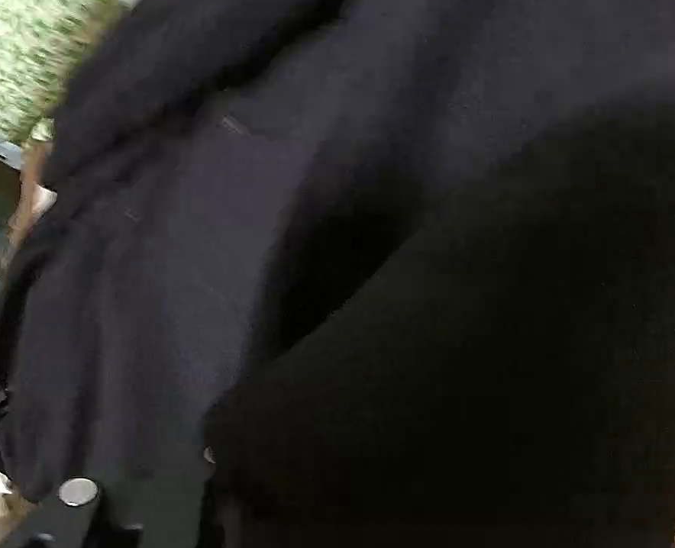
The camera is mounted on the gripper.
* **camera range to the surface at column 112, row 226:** 29.9 cm
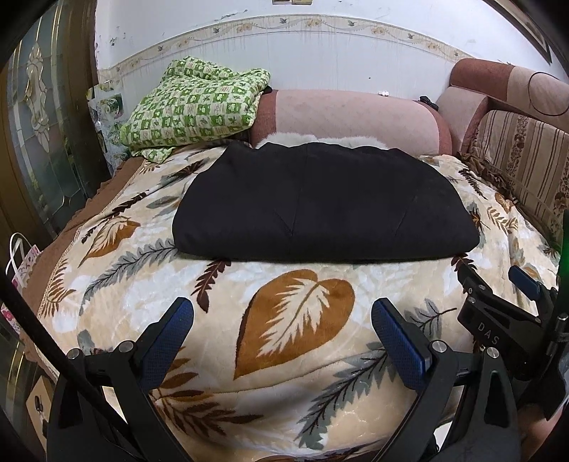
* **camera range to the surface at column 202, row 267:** 28.6 cm
